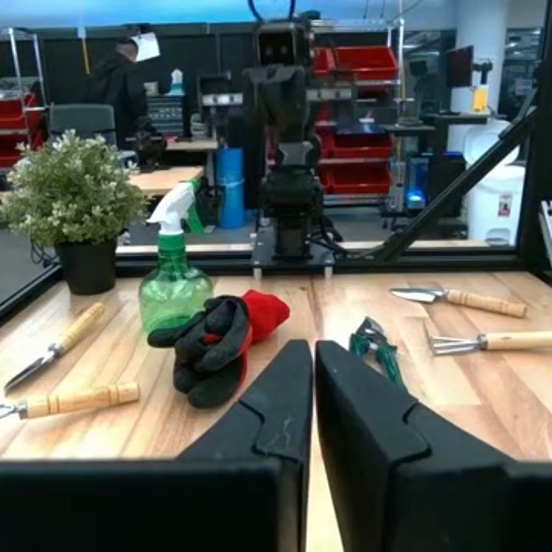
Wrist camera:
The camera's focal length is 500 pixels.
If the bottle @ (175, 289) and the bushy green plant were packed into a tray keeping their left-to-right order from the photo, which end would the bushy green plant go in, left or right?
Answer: left
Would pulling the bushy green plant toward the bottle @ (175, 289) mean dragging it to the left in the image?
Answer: no
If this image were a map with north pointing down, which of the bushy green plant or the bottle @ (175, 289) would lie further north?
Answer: the bottle
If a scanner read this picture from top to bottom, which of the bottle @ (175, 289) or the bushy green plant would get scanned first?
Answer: the bushy green plant
